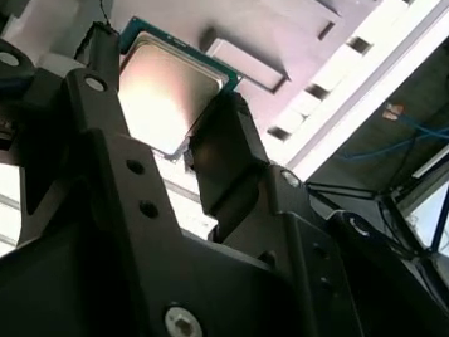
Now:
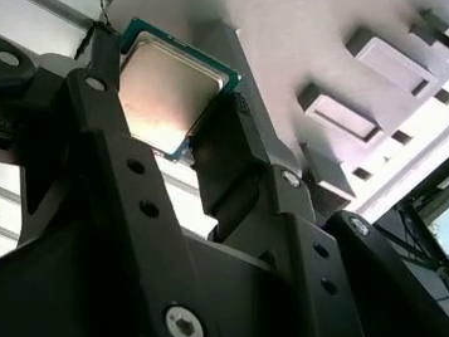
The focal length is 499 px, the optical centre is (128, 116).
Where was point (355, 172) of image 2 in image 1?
[271, 132]
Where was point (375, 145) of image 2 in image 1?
[287, 99]
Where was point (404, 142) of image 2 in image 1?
[321, 97]
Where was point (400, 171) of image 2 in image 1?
[320, 130]
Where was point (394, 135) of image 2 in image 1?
[309, 88]
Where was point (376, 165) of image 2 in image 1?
[294, 123]
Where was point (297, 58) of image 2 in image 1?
out of view
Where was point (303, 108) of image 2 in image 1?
hidden
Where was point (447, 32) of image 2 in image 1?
out of view
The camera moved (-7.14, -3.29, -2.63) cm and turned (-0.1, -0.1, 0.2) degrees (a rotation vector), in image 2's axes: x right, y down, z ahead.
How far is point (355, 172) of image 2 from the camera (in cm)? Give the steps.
Same point in image 1: (271, 132)
Lens distortion: small
Without the rotation = (271, 132) rotated by (0.1, 0.1, -0.2) degrees = (272, 131)
Shift in x = 272 - 355 = -83 px
Pixels from centre = 272 - 128 = 144 px
Depth = (focal length · move right - pixels from centre · move ahead) / shift = (499 · (-7.14) - 144 · (-2.63)) / (-83) = (-3562.86 - (-378.72)) / (-83) = -3184.14 / (-83) = 38.4 cm
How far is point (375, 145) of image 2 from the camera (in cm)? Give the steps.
Same point in image 1: (287, 99)
Lens distortion: small
Without the rotation = (287, 99) rotated by (0.1, 0.1, -0.2) degrees = (288, 98)
Shift in x = 288 - 375 = -87 px
Pixels from centre = 288 - 128 = 160 px
Depth = (focal length · move right - pixels from centre · move ahead) / shift = (499 · (-7.14) - 160 · (-2.63)) / (-87) = (-3562.86 - (-420.8)) / (-87) = -3142.06 / (-87) = 36.1 cm
